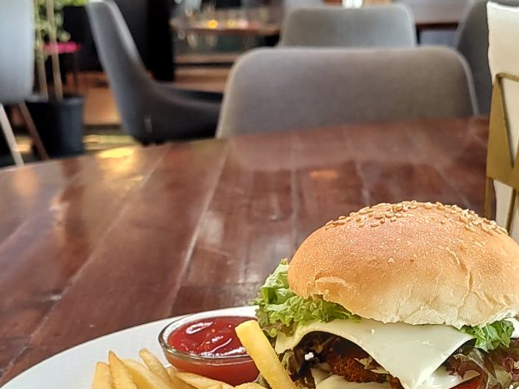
Measure how far the white cheese slice seen at (396, 349) and the burger seen at (412, 315) are from each other. Answer: About 0.6 in apart.
